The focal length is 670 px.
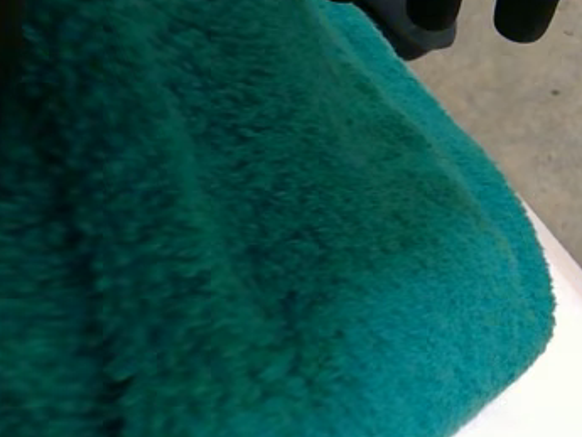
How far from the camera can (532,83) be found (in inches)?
29.17

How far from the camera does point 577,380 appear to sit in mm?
328

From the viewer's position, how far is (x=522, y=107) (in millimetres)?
744

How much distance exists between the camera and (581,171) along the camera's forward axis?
69.4 centimetres

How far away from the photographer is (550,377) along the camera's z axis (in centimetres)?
30.1

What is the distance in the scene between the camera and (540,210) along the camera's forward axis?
2.341 ft

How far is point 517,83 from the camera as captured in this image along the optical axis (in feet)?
2.47
